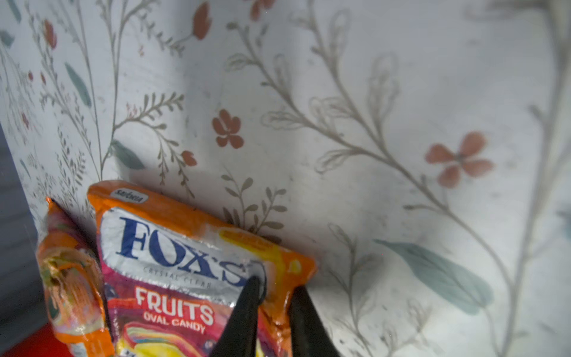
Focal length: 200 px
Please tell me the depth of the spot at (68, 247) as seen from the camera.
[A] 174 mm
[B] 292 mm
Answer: A
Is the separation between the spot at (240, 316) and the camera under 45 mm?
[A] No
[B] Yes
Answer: A
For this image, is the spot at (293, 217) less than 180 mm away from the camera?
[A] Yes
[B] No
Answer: A
